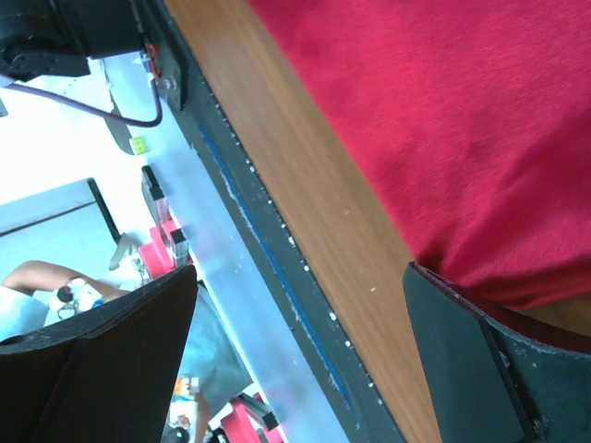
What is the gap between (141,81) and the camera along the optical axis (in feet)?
1.73

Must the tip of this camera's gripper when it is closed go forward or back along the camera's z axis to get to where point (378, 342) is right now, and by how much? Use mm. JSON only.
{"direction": "forward", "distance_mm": 88}

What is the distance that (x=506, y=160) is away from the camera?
4.22 inches

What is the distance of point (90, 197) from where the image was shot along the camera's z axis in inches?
95.69

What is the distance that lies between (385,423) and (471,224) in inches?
8.39

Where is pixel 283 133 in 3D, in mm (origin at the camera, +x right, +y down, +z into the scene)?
(-12, -60, 231)

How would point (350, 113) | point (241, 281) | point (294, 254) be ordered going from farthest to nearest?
point (241, 281), point (294, 254), point (350, 113)

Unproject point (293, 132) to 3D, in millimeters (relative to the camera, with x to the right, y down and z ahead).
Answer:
(-6, -57, 220)

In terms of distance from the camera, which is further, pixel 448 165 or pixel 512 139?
pixel 448 165

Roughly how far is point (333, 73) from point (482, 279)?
0.10 meters

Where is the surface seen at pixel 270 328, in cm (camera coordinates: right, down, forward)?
(-4.1, 12.6, 45.2)

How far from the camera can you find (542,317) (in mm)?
123

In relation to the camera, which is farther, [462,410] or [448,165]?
[448,165]

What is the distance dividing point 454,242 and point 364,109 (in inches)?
2.54

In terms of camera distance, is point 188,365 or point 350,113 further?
point 188,365

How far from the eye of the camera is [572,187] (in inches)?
3.57

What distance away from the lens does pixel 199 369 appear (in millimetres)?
1016

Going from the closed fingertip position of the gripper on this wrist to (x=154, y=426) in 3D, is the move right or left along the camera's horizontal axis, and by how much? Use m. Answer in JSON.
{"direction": "left", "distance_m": 0.043}

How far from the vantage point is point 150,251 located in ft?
3.38

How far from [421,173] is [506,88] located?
0.04 metres

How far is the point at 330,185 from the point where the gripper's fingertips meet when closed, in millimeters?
75

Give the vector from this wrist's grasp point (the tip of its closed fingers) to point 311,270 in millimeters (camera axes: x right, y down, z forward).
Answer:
(8, 16, 133)

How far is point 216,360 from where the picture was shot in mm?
1034

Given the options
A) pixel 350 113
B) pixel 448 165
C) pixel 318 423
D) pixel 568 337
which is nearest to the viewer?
pixel 568 337

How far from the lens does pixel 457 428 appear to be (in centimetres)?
9.9

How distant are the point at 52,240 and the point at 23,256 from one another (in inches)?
7.10

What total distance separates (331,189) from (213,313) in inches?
37.84
